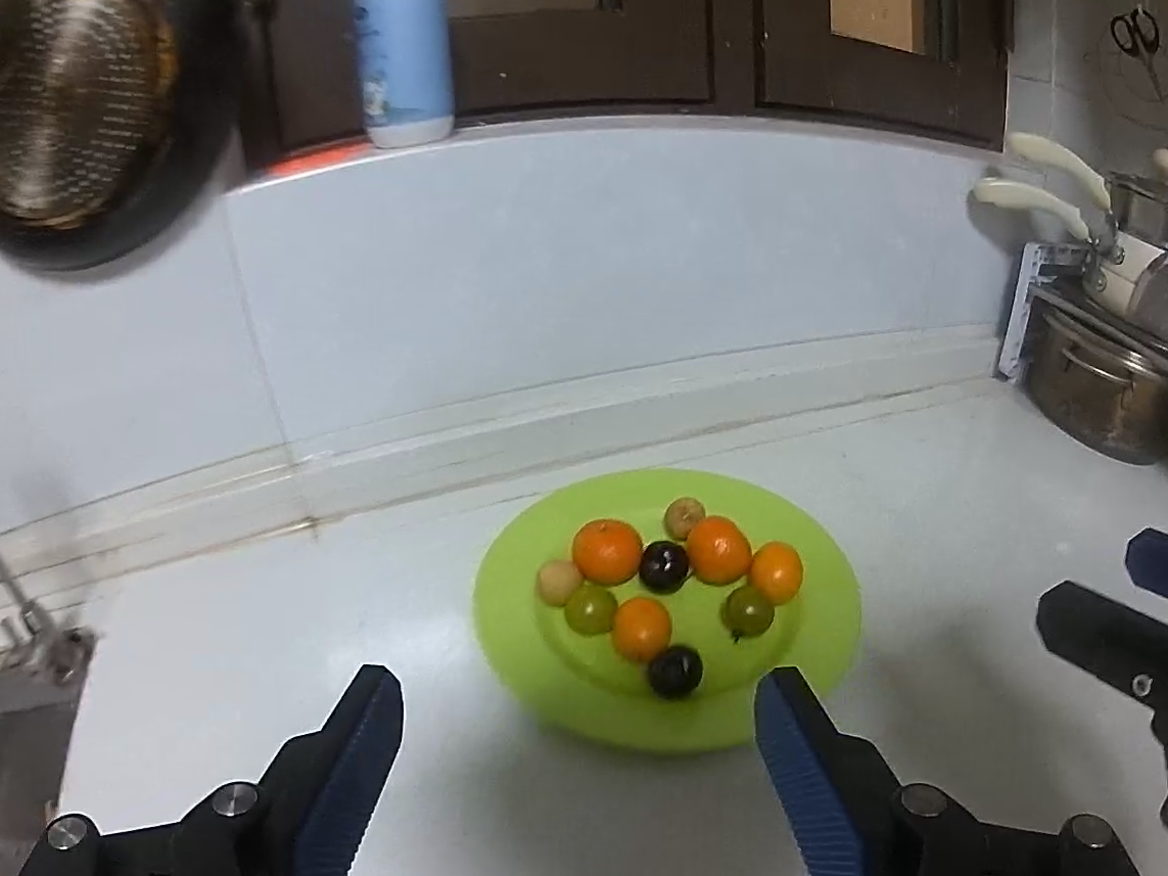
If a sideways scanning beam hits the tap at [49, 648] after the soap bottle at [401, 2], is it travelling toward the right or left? Left.
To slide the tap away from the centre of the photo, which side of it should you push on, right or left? Right.
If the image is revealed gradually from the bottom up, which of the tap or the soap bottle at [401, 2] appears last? The soap bottle.
